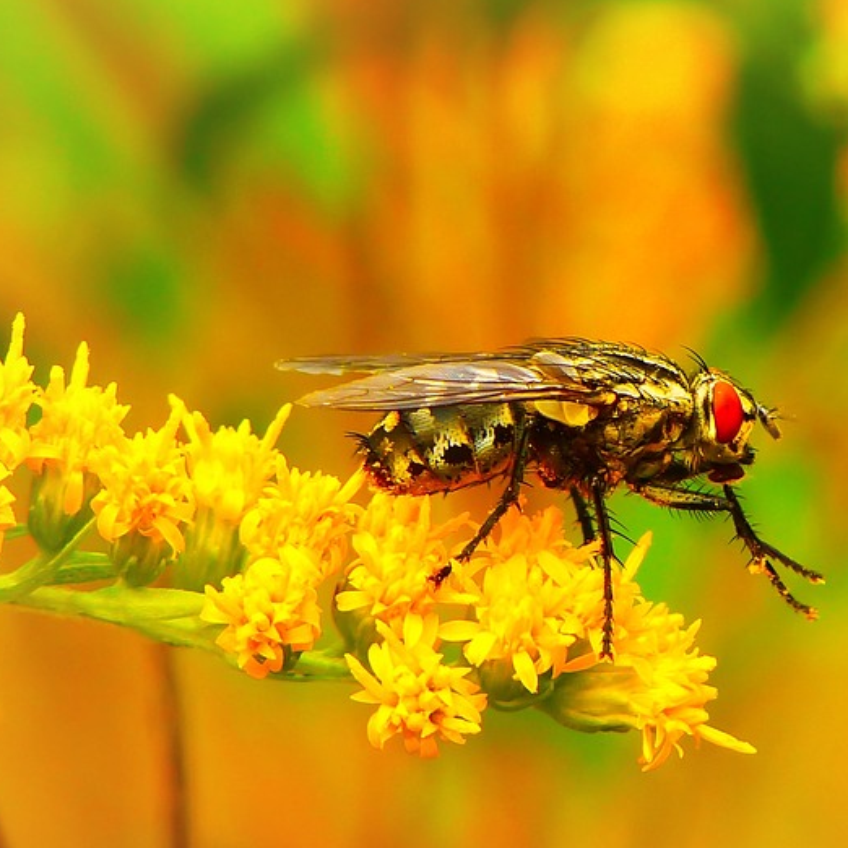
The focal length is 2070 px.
Measure the fly near column 562, row 434 for me, longest side. I need it in centimeters.

About 1.5 centimeters, I think.

For this image, determine the depth of the fly near column 562, row 434. I need it in centimeters.

5.3 centimeters, roughly.

